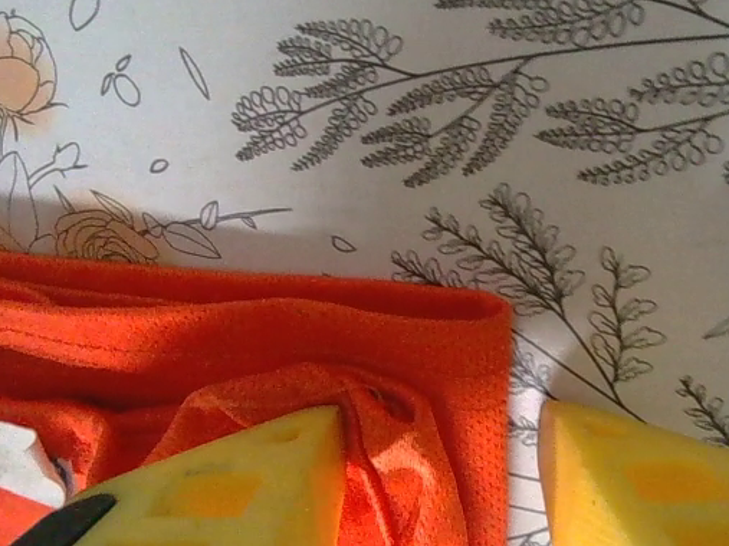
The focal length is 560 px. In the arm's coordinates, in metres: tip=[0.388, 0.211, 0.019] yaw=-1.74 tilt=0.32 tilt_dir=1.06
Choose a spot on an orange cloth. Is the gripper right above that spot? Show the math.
Orange cloth: pixel (133, 365)
Where the gripper would land: (442, 431)
Offset right in the image ≈ -0.058 m
Offset up in the image ≈ 0.006 m
Image right, in the arm's axes = (cos(yaw), sin(yaw)) = (cos(-1.74), sin(-1.74)) = (-0.168, -0.986)
Image up, in the arm's axes = (-sin(yaw), cos(yaw)) = (0.986, -0.168)
Move = offset right × image right + offset up × image up = -0.058 × (-0.168, -0.986) + 0.006 × (0.986, -0.168) = (0.016, 0.056) m
Goal = tip + move = (0.388, 0.211) + (0.016, 0.056) = (0.404, 0.267) m
Length of the move = √(0.016² + 0.056²) = 0.058 m
Lined up (within 0.02 m)? 0.058 ≥ 0.02, so no
